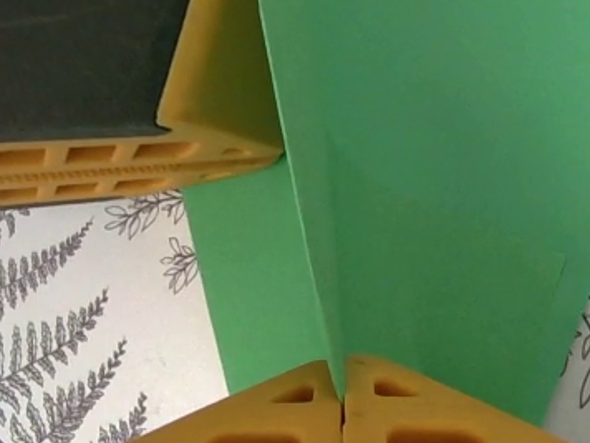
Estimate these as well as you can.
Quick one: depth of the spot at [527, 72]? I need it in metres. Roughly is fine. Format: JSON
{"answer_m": 0.11}
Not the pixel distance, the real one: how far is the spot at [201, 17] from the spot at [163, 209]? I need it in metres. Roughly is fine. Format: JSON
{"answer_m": 0.06}
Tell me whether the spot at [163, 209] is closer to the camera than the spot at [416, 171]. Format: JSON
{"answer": false}
